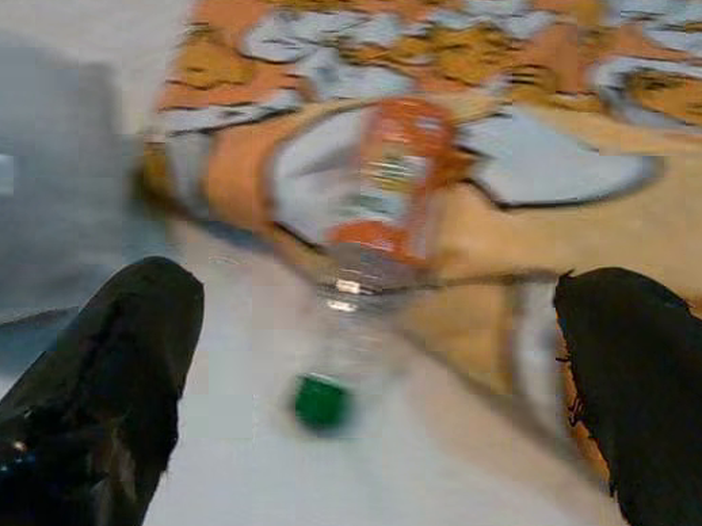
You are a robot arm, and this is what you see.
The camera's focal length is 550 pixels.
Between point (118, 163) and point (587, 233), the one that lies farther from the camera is point (118, 163).
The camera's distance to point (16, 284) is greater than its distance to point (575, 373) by 15.7 centimetres.
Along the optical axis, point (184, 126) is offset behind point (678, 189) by 16.9 centimetres.
